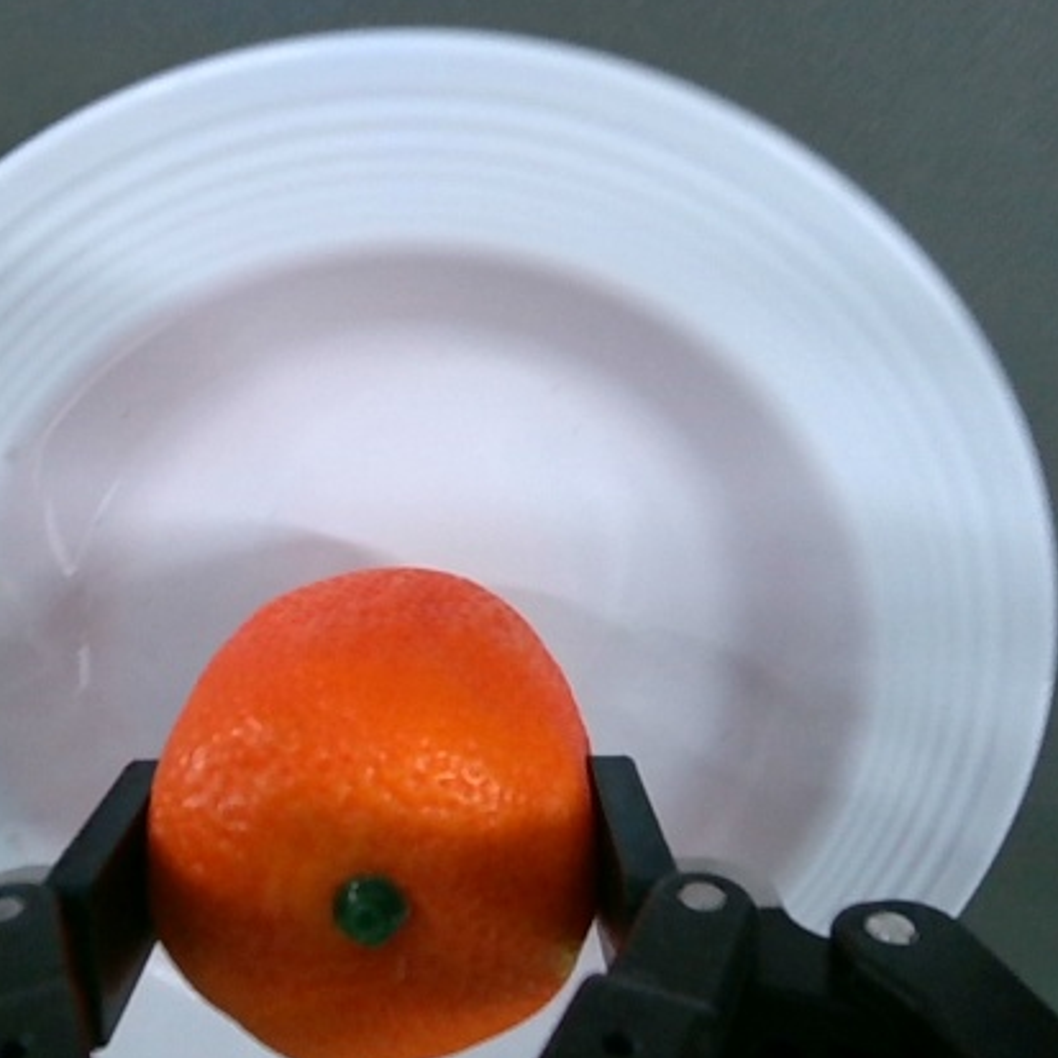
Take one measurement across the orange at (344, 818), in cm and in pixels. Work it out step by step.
Actual size ~ 5.9 cm
Edges: (149, 818), (590, 818)
Apparent size = 590 - 149 = 441 px
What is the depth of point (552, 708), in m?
0.140
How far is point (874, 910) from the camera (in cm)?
10.8
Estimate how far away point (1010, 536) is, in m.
0.174
